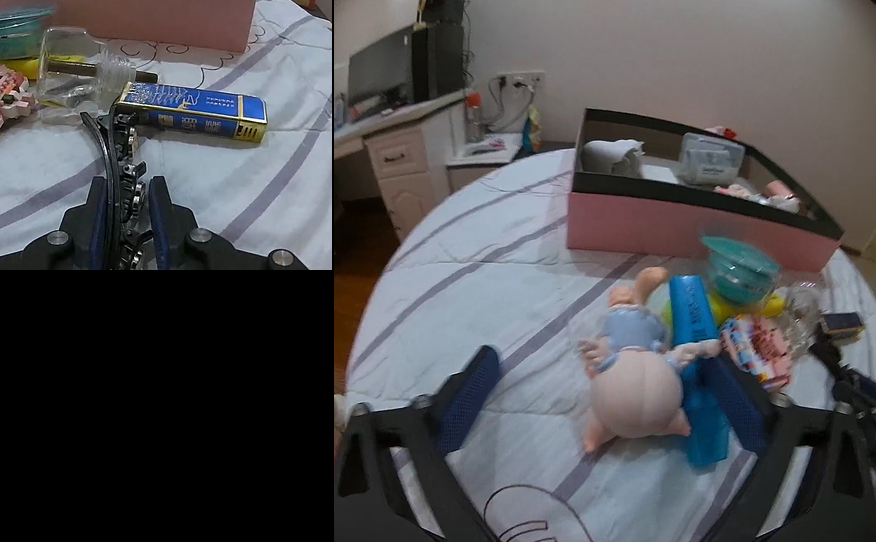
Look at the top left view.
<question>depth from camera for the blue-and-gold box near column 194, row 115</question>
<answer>Around 13.7 centimetres.</answer>
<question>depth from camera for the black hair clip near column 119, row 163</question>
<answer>Around 12.3 centimetres.</answer>
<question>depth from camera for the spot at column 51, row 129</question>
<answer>Around 14.1 centimetres.</answer>
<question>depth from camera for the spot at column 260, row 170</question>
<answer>Around 13.0 centimetres.</answer>
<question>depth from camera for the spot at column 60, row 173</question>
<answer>Around 12.4 centimetres.</answer>
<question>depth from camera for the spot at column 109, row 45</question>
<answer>Around 19.5 centimetres.</answer>
